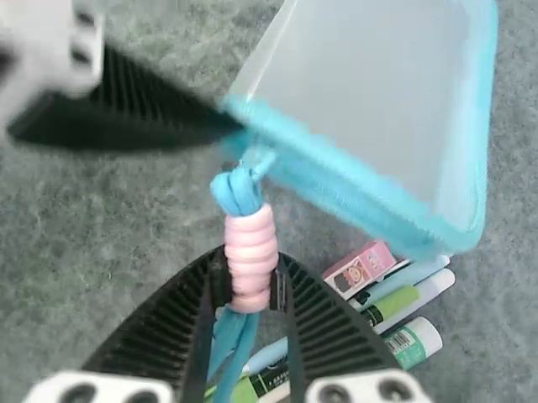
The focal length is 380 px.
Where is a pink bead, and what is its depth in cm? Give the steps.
Position in the image: (250, 256)
Endpoints: (248, 217), (257, 310)
Span in the image = sqrt((257 - 248)^2 + (310 - 217)^2) = 93 px
Physical span ≈ 3.2 cm
Depth = focal length * physical span / span in the image = 380 * 3.2 / 93 = 13.1 cm
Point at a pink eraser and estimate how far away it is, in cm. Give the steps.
Position in the image: (360, 266)
Endpoints: (349, 253), (369, 283)
Span in the image = sqrt((369 - 349)^2 + (283 - 253)^2) = 36 px
Physical span ≈ 1.9 cm
Depth = focal length * physical span / span in the image = 380 * 1.9 / 36 = 20.1 cm
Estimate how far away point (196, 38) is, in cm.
21.6
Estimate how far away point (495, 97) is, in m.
0.25
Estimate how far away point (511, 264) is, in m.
0.24
